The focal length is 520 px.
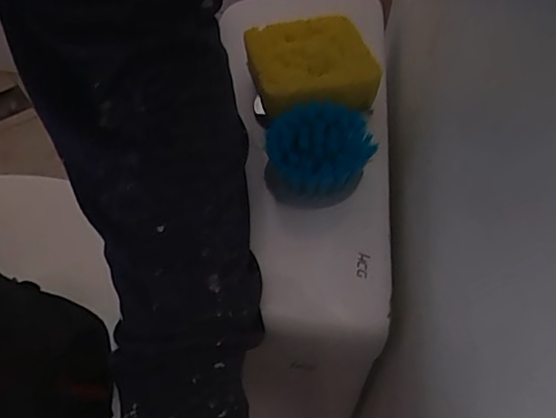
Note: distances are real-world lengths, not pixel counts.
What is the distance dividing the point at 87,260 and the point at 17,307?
15.13 inches

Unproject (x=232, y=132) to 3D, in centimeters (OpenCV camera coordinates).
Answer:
(-2.7, -4.5, 30.8)

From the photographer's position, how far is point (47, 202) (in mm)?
756

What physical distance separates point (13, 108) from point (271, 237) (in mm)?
1328

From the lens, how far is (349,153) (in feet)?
1.00

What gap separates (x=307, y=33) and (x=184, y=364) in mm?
242

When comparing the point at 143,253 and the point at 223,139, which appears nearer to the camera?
the point at 143,253

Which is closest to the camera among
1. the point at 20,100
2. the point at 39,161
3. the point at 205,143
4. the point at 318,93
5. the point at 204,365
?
the point at 204,365

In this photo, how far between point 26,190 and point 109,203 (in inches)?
21.22

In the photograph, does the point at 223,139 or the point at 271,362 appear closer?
the point at 223,139

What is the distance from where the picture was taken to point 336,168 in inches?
11.74

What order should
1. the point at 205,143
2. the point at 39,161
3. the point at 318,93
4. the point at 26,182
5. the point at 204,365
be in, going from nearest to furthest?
the point at 204,365
the point at 205,143
the point at 318,93
the point at 26,182
the point at 39,161

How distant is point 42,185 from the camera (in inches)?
29.95

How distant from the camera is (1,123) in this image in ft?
4.56

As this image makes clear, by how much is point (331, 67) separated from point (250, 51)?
58 mm

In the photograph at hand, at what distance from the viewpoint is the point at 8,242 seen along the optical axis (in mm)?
738

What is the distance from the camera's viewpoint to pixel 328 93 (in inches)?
13.08

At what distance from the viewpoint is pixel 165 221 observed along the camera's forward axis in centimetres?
27.0

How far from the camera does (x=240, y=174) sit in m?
0.30

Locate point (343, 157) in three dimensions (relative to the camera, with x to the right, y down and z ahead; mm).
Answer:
(38, -29, 301)

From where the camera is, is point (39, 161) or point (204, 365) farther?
point (39, 161)

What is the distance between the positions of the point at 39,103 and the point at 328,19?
0.672 ft

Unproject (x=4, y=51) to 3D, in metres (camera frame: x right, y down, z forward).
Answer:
(-0.764, -0.440, 1.463)
